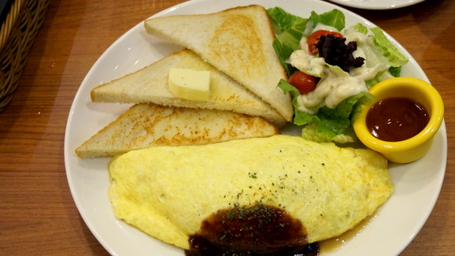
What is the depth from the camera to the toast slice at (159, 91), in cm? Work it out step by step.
Edge pixels: (90, 93), (285, 119)
Actual span across the view ≈ 15.9 cm
Span in the image = sqrt((285 - 90)^2 + (119 - 93)^2) = 197 px
Focal length ≈ 560 px
Distance = focal length * actual span / span in the image = 560 * 15.9 / 197 = 45.2 cm
